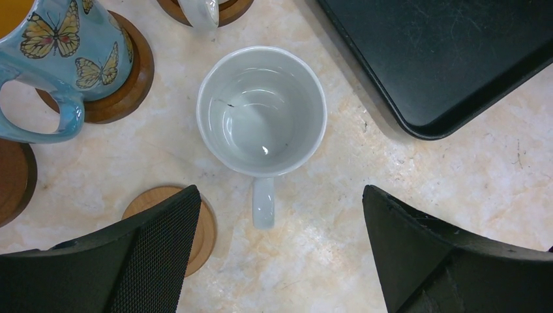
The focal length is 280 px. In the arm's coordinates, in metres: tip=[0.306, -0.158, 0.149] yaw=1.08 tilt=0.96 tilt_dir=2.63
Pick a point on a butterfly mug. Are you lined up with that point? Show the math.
Butterfly mug: at (66, 44)
Spot straight below the gripper: (276, 188)
Error right in the image ≈ -0.139 m
Error up in the image ≈ 0.093 m
Image right, in the arm's axes = (cos(yaw), sin(yaw)) = (cos(1.08), sin(1.08)) = (0.471, 0.882)
Image up, in the arm's axes = (-sin(yaw), cos(yaw)) = (-0.882, 0.471)
Move = error right × image right + error up × image up = -0.139 × (0.471, 0.882) + 0.093 × (-0.882, 0.471) = (-0.147, -0.079) m
Goal = tip + move = (0.306, -0.158) + (-0.147, -0.079) = (0.159, -0.237) m
Length of the move = √((-0.147)² + (-0.079)²) = 0.167 m
Lined up (within 0.02 m)? 0.167 ≥ 0.02, so no
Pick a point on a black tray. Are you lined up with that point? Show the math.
Black tray: at (446, 53)
Spot straight below the gripper: (276, 188)
Error right in the image ≈ 0.180 m
Error up in the image ≈ 0.144 m
Image right, in the arm's axes = (cos(yaw), sin(yaw)) = (cos(1.08), sin(1.08)) = (0.471, 0.882)
Image up, in the arm's axes = (-sin(yaw), cos(yaw)) = (-0.882, 0.471)
Move = error right × image right + error up × image up = 0.180 × (0.471, 0.882) + 0.144 × (-0.882, 0.471) = (-0.042, 0.227) m
Goal = tip + move = (0.306, -0.158) + (-0.042, 0.227) = (0.264, 0.069) m
Length of the move = √((-0.042)² + 0.227²) = 0.231 m
Lined up (within 0.02 m)? 0.231 ≥ 0.02, so no
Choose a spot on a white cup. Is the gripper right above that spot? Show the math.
White cup: at (261, 104)
Spot straight below the gripper: (276, 188)
Error right in the image ≈ -0.016 m
Error up in the image ≈ 0.082 m
Image right, in the arm's axes = (cos(yaw), sin(yaw)) = (cos(1.08), sin(1.08)) = (0.471, 0.882)
Image up, in the arm's axes = (-sin(yaw), cos(yaw)) = (-0.882, 0.471)
Move = error right × image right + error up × image up = -0.016 × (0.471, 0.882) + 0.082 × (-0.882, 0.471) = (-0.080, 0.025) m
Goal = tip + move = (0.306, -0.158) + (-0.080, 0.025) = (0.226, -0.133) m
Length of the move = √((-0.080)² + 0.025²) = 0.084 m
Lined up (within 0.02 m)? 0.084 ≥ 0.02, so no
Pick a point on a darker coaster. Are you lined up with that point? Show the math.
Darker coaster: at (106, 110)
Spot straight below the gripper: (276, 188)
Error right in the image ≈ -0.161 m
Error up in the image ≈ 0.072 m
Image right, in the arm's axes = (cos(yaw), sin(yaw)) = (cos(1.08), sin(1.08)) = (0.471, 0.882)
Image up, in the arm's axes = (-sin(yaw), cos(yaw)) = (-0.882, 0.471)
Move = error right × image right + error up × image up = -0.161 × (0.471, 0.882) + 0.072 × (-0.882, 0.471) = (-0.139, -0.108) m
Goal = tip + move = (0.306, -0.158) + (-0.139, -0.108) = (0.167, -0.266) m
Length of the move = √((-0.139)² + (-0.108)²) = 0.176 m
Lined up (within 0.02 m)? 0.176 ≥ 0.02, so no
